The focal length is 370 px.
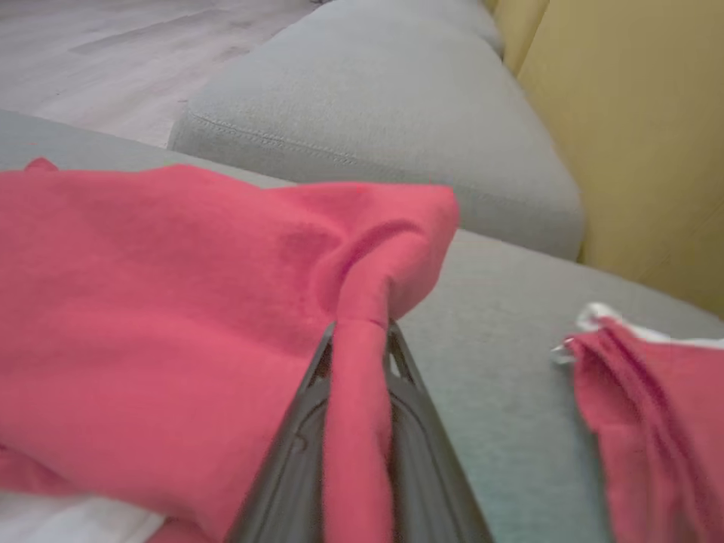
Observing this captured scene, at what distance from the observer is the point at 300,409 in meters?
0.072

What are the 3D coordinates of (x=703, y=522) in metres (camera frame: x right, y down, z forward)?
(0.119, 0.087, 0.117)

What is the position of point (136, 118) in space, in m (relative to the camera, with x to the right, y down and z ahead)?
(-0.659, -0.449, 1.100)

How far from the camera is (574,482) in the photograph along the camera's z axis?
5.96 inches

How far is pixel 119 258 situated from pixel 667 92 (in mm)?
600

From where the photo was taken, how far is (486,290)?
0.793 ft

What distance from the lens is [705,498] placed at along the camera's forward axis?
0.121m

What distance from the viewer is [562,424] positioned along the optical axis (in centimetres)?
17.3

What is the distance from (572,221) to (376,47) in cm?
46.6

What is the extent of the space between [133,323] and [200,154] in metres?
0.394

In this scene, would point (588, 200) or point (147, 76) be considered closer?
point (588, 200)

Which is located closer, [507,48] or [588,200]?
[588,200]

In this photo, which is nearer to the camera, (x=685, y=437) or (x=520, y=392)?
(x=685, y=437)

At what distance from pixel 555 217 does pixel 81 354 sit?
497 millimetres

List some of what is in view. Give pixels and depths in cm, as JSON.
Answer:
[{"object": "garment", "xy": [124, 302], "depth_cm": 10.8}]

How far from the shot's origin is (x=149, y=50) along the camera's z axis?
1.532 meters

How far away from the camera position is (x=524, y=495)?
142 mm

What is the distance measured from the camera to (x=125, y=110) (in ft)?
3.672
